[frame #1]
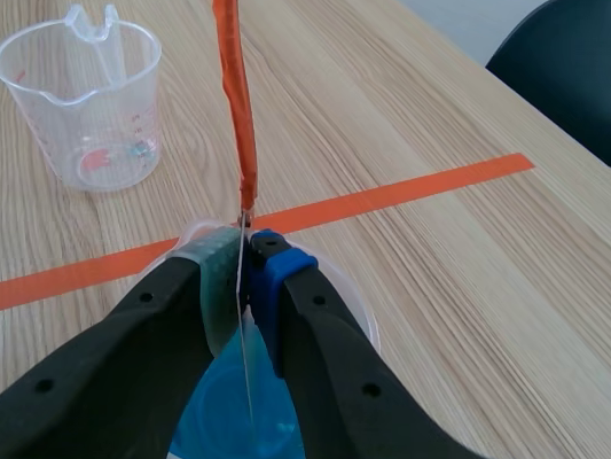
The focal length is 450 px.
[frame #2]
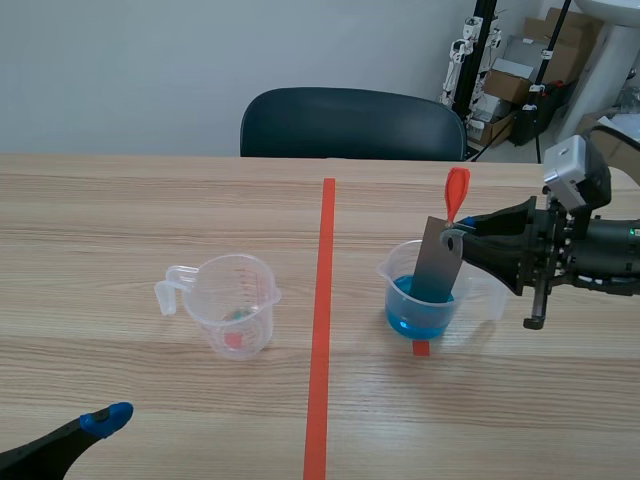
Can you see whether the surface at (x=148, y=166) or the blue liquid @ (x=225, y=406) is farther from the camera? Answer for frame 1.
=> the surface at (x=148, y=166)
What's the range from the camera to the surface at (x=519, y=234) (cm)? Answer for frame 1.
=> 31.9 cm
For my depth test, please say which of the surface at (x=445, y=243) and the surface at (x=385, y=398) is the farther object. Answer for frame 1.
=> the surface at (x=445, y=243)
